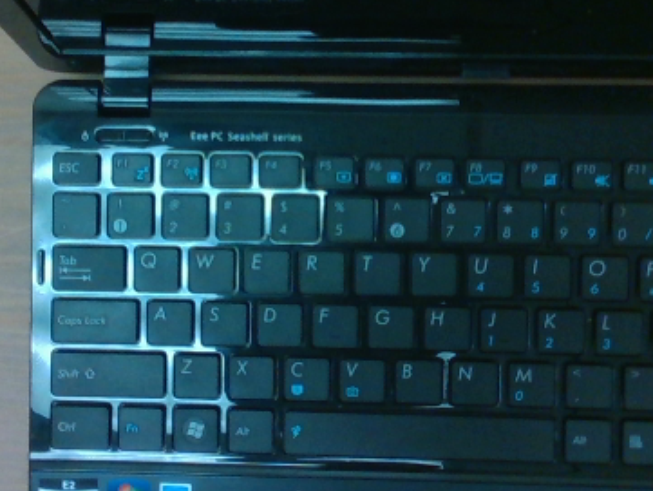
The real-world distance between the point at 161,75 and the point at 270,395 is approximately 0.115 metres.
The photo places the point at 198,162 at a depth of 0.368 metres.
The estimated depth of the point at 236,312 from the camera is 0.368 metres.
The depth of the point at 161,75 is 0.372 metres.
